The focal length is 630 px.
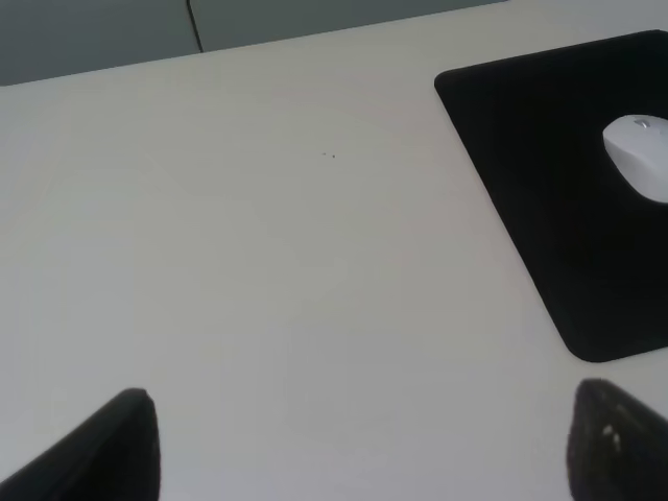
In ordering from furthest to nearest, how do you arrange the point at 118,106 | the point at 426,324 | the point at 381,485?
the point at 118,106 > the point at 426,324 > the point at 381,485

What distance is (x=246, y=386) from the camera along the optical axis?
411 mm

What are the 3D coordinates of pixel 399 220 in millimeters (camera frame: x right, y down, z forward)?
(46, -26, 491)

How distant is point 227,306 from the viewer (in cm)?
44.9

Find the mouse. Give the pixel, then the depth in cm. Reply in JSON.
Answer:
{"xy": [639, 158], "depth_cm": 48.5}

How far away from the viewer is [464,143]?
0.531m

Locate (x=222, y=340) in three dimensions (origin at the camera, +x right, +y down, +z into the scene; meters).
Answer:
(-0.080, 0.059, 0.432)

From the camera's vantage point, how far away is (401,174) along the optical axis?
20.50 inches

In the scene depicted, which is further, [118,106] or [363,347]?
[118,106]

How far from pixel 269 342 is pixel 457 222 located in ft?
0.563

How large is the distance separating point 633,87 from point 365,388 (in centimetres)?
37.2

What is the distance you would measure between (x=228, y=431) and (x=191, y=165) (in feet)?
0.791

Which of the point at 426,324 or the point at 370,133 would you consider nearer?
the point at 426,324

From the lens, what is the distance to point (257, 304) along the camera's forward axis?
0.449m

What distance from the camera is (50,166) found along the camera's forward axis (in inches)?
21.34

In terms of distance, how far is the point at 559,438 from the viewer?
0.382 m

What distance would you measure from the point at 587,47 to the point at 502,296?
299 millimetres

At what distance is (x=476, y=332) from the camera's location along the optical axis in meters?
0.428
